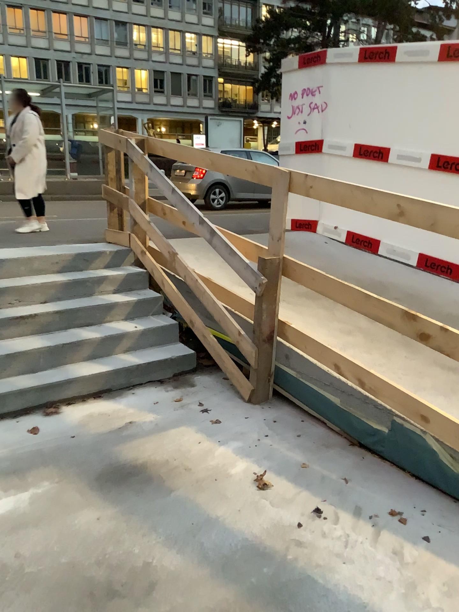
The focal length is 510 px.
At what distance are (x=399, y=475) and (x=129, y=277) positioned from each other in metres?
2.79

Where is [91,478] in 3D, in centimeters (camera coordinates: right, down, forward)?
(-70, 91, 258)

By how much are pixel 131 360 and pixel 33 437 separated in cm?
95

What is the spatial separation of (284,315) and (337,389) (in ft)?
3.27

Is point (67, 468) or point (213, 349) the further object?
point (213, 349)

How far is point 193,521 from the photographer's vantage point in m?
2.26

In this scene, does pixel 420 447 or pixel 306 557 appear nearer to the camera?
pixel 306 557

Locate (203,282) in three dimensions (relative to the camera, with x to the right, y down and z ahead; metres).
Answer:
(-0.19, -0.13, 3.82)

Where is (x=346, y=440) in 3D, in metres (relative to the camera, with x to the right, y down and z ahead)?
(0.67, 0.80, 2.88)

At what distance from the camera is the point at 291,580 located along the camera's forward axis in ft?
6.31

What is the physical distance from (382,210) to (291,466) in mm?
1389

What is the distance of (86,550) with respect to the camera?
208 cm

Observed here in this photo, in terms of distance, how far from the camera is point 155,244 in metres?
4.28

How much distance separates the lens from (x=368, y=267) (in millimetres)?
4992

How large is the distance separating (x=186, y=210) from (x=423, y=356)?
1.89 metres

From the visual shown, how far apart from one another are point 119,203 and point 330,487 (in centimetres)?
317

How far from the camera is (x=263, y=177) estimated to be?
3162 millimetres

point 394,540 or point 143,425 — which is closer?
point 394,540

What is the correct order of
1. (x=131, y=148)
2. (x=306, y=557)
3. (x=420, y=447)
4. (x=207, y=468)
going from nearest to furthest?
(x=306, y=557) < (x=420, y=447) < (x=207, y=468) < (x=131, y=148)

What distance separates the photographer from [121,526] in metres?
2.23

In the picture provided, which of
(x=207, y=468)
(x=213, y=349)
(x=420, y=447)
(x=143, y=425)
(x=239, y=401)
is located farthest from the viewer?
(x=213, y=349)

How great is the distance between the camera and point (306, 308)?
395 centimetres

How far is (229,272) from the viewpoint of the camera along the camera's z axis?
447cm
